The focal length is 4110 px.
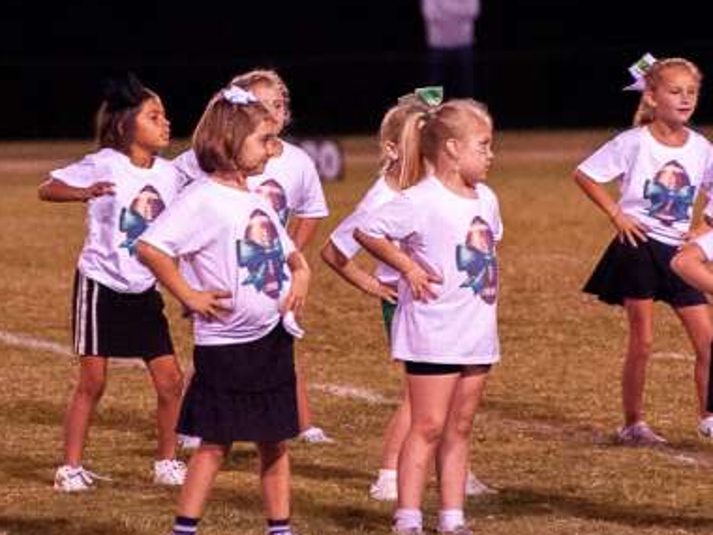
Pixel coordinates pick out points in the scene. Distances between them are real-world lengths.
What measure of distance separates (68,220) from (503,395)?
14460 millimetres

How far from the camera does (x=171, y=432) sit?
14.4m

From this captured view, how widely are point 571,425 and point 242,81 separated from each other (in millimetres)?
3048

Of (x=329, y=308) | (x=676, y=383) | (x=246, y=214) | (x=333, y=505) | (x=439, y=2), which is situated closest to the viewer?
(x=246, y=214)

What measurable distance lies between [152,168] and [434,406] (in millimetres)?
2152

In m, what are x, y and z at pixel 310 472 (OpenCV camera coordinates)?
(-0.16, 0.73, 14.72)

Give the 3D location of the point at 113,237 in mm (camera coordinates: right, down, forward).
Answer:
(-822, -102, 13917)

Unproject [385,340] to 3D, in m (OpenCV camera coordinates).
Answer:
(0.15, 0.38, 21.16)

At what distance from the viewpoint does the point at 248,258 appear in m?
11.4

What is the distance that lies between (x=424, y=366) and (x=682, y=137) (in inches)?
156

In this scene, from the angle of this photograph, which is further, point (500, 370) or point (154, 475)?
point (500, 370)

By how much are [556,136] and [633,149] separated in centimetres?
3281

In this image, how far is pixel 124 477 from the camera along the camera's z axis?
1457 centimetres

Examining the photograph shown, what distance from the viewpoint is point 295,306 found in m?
11.5

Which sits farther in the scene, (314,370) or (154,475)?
(314,370)

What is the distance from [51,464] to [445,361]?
133 inches

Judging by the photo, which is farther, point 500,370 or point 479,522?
point 500,370

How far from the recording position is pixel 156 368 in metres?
14.3

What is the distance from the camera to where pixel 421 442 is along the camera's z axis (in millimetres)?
12186

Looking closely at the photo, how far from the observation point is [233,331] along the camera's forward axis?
11.4m

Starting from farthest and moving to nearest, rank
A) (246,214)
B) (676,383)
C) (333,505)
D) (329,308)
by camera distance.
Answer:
1. (329,308)
2. (676,383)
3. (333,505)
4. (246,214)

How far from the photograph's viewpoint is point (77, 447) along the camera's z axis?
14.2 metres

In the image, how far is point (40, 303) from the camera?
23523mm
